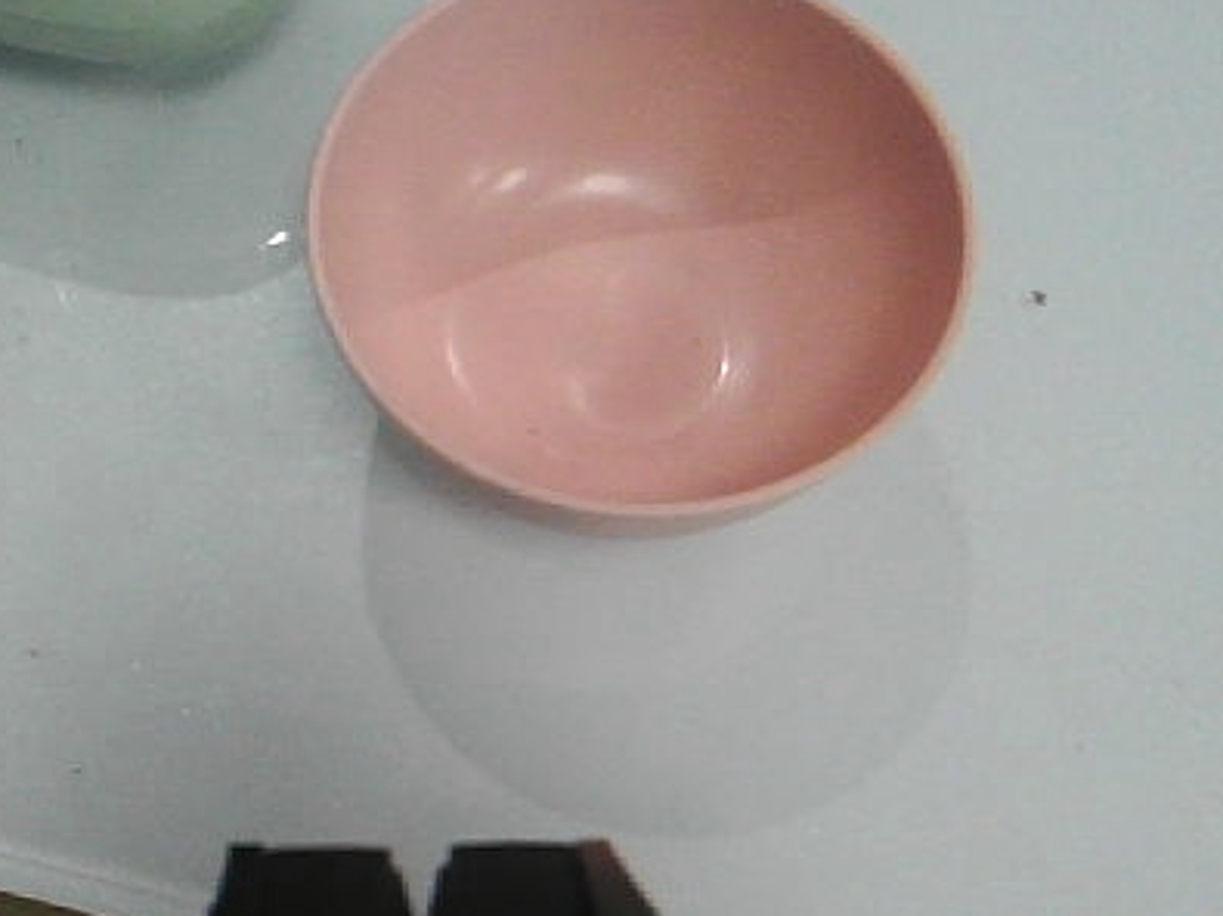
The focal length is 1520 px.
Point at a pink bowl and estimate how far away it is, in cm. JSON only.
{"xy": [639, 211], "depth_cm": 36.4}
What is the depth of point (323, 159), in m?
0.31
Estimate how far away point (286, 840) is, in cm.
32.4
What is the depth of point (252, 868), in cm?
10.5
